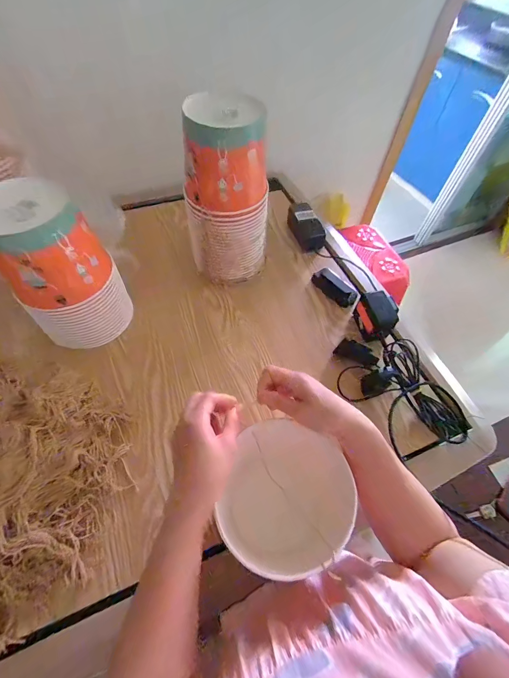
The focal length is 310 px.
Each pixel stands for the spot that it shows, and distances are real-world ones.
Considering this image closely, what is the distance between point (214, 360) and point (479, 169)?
202.7cm

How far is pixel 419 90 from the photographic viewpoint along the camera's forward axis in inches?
43.00

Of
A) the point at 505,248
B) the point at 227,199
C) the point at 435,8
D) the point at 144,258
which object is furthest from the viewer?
the point at 505,248

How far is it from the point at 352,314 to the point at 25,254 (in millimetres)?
570

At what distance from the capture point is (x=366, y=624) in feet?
0.915

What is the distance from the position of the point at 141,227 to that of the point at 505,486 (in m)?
1.170

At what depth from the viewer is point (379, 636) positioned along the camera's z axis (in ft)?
0.870

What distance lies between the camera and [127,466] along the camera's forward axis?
47.2cm

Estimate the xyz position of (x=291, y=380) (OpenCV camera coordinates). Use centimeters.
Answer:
(4.4, 5.0, 36.7)

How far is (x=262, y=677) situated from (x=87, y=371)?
48.4cm

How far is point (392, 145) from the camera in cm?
122.3

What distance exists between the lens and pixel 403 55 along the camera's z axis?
3.461 ft

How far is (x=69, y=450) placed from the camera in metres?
0.450

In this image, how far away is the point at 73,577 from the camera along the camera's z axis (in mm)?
392

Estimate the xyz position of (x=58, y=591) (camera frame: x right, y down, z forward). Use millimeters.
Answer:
(-244, 316, 383)

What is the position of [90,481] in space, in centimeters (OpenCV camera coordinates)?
(-24.0, 20.8, 44.7)

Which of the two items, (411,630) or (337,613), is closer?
(411,630)

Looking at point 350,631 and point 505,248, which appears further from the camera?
point 505,248

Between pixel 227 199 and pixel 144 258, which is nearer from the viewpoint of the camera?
pixel 227 199

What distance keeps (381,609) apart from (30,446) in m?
0.472

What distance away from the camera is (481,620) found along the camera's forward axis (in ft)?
0.811

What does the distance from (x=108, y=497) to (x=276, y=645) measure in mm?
288

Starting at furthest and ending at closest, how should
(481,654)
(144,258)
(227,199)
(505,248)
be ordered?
1. (505,248)
2. (144,258)
3. (227,199)
4. (481,654)
